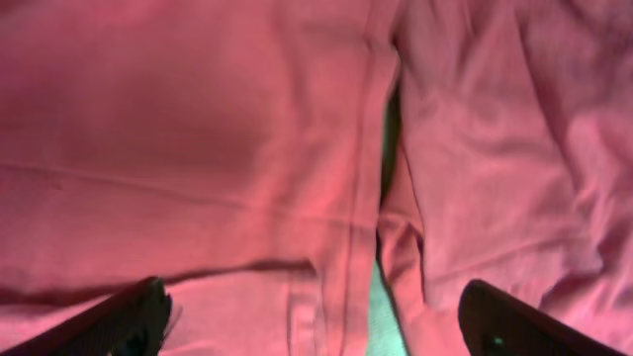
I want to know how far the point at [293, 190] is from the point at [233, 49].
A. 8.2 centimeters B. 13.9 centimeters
A
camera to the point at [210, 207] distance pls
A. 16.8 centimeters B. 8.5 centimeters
A
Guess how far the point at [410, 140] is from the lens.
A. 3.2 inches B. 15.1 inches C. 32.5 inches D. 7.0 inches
D
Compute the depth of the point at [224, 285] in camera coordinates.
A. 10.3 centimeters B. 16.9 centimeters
B
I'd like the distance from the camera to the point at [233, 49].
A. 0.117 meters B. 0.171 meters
B
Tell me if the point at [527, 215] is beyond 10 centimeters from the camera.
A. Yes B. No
A
